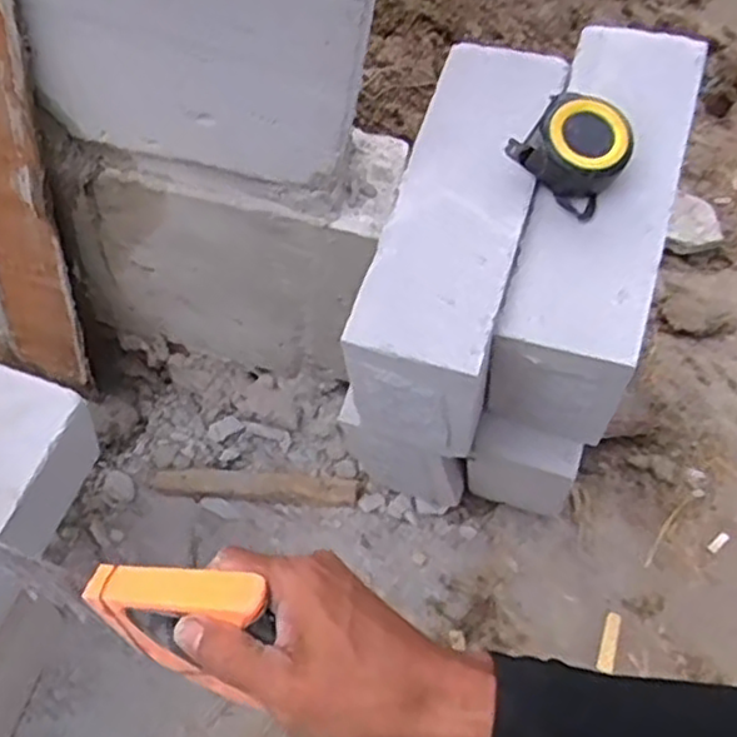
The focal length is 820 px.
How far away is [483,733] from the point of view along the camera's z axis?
0.39 meters

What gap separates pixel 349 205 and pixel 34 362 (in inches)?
16.02

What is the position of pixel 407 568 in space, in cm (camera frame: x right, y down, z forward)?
(3.8, 20.4, 88.1)

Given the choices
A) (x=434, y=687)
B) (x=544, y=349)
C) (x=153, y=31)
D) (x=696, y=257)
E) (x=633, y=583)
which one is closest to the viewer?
(x=434, y=687)

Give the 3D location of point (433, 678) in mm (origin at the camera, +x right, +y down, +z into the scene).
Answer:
(28, 140, 394)

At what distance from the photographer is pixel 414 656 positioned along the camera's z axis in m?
0.40

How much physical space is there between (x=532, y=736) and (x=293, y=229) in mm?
397

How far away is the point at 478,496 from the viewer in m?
0.91

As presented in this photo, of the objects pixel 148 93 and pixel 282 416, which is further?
pixel 282 416

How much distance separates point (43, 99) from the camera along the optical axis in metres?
0.57

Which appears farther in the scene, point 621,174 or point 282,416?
point 282,416

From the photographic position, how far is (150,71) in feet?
1.80

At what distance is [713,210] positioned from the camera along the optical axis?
1106 mm

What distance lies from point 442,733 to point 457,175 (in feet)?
1.25

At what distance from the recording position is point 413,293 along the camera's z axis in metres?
0.58

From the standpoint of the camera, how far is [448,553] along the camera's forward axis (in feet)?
2.91

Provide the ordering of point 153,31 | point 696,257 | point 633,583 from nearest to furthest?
point 153,31
point 633,583
point 696,257

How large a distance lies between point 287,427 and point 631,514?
37.6 cm

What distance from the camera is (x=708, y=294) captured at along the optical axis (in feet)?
3.47

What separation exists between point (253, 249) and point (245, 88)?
16.1cm

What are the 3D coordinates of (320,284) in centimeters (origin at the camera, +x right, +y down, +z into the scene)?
(-4.2, -7.4, 71.8)

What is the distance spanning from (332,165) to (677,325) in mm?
589

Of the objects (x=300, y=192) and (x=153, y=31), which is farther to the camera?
(x=300, y=192)
